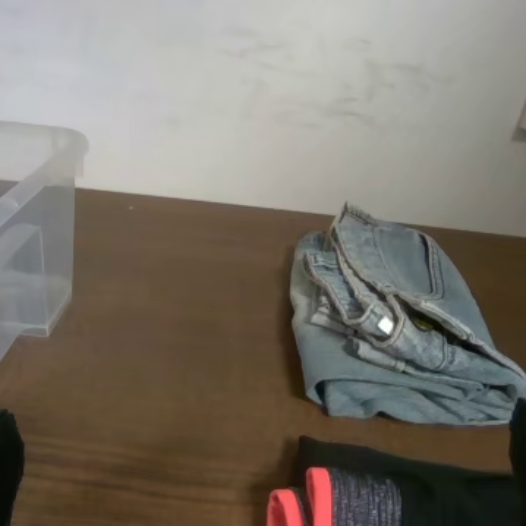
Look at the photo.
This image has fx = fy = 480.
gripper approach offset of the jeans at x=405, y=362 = 8.6 inches
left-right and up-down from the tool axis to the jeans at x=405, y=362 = right by 4.6 inches, then down by 5.7 inches
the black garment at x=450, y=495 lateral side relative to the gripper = right
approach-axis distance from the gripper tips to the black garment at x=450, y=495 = 4.1 inches
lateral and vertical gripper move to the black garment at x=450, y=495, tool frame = right by 4.2 inches, then down by 5.7 inches
